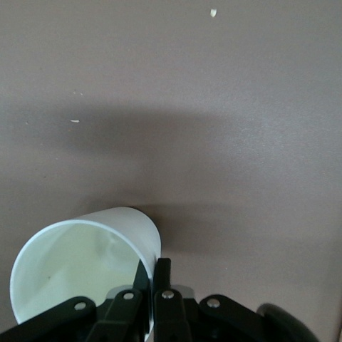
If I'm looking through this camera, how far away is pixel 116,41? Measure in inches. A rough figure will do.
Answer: The camera is 8in from pixel 116,41.
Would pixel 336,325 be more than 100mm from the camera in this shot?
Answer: Yes.
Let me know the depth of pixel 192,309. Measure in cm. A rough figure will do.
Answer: Its depth is about 11cm.
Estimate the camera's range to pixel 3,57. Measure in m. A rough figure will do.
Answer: The camera is 0.21m from pixel 3,57.
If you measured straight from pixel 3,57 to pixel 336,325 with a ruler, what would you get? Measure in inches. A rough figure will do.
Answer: Around 13in, point to point.
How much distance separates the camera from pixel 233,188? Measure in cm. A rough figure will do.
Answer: About 21cm.
